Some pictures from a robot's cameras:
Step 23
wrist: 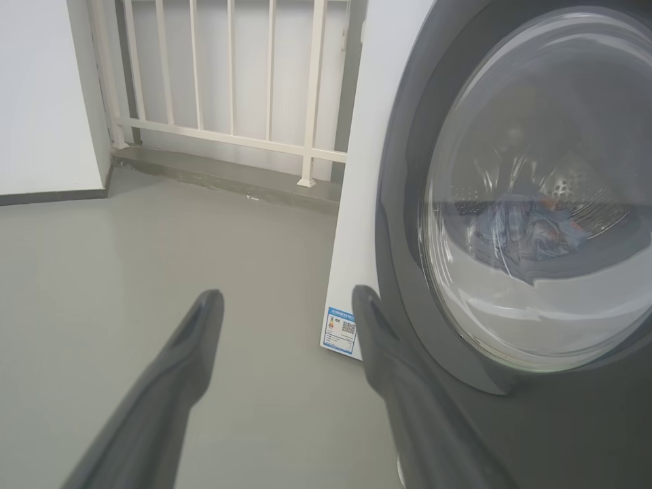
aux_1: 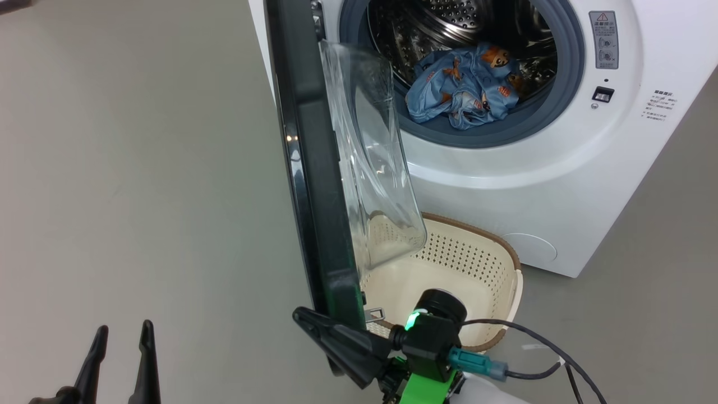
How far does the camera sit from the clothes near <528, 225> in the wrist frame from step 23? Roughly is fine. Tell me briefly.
Depth: 55 cm.
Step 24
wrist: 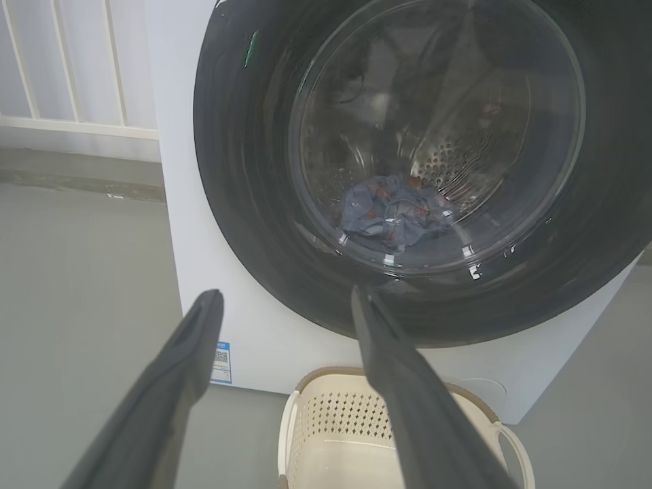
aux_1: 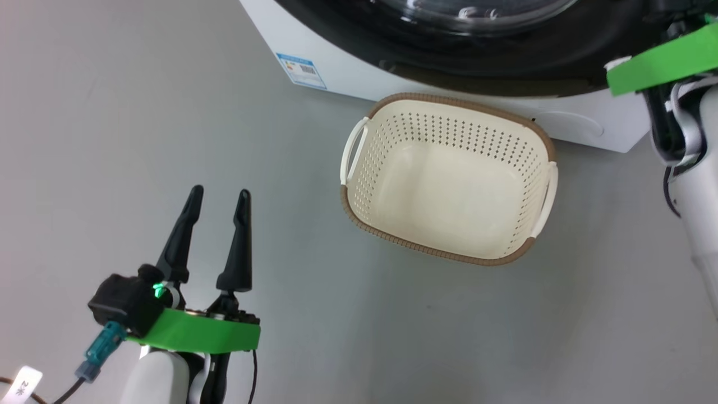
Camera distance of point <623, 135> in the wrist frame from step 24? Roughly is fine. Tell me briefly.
Close to 32 cm.
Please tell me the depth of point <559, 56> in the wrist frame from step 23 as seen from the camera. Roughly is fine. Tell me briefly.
42 cm.
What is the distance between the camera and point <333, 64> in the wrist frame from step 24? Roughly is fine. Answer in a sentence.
Its depth is about 35 cm.
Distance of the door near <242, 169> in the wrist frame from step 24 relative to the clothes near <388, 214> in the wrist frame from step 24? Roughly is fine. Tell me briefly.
Close to 21 cm.
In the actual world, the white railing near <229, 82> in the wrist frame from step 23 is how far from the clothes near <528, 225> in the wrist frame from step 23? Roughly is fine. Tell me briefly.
Somewhere around 123 cm.
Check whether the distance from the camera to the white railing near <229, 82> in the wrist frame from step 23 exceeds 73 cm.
yes
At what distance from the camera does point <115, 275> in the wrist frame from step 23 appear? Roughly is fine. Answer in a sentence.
The depth is 91 cm.
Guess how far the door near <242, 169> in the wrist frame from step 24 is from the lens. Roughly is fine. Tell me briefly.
About 37 cm from the camera.
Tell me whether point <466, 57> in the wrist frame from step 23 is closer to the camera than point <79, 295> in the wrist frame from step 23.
yes
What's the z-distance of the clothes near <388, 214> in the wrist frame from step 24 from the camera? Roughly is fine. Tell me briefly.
Around 48 cm.
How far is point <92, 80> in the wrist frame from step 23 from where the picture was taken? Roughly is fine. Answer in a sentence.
The depth is 135 cm.
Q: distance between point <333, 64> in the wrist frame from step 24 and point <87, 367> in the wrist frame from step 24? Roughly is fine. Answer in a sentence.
They're about 68 cm apart.
